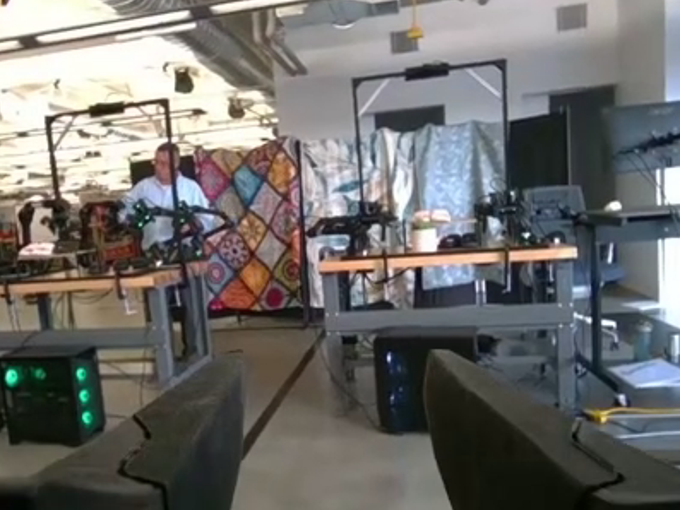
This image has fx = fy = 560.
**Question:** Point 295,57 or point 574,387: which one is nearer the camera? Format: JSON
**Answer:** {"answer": "point 574,387"}

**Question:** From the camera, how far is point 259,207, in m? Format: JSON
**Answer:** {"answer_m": 5.22}

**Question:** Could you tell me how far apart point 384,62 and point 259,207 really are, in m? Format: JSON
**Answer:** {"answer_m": 1.76}

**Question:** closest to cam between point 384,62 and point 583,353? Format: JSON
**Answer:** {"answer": "point 583,353"}

